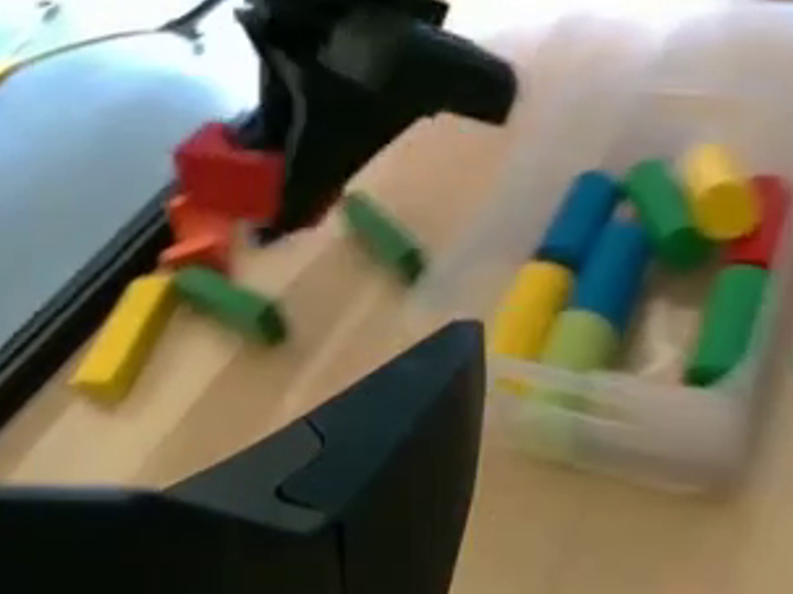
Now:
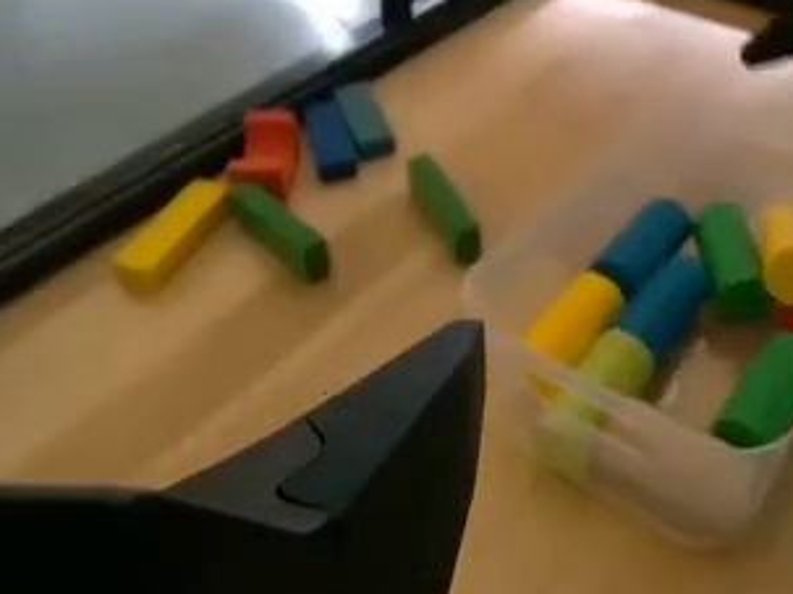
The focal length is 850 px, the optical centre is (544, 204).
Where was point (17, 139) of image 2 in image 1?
out of view
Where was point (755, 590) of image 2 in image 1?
[759, 517]
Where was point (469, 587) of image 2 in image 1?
[491, 593]
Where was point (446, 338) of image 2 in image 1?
on the gripper
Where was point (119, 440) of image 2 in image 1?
hidden
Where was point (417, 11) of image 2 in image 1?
hidden
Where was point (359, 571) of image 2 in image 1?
on the gripper
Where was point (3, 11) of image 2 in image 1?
out of view
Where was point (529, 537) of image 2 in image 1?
[537, 530]
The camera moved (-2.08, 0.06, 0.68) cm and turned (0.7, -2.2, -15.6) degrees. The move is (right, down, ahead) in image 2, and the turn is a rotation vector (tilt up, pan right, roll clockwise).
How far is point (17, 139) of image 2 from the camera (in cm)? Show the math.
Match in image 1: out of view, so can't triangulate
Estimated depth ≈ 208.9 cm
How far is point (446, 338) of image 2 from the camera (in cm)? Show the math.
Match in image 1: it moves with the camera, so can't triangulate
Estimated depth ≈ 9.3 cm
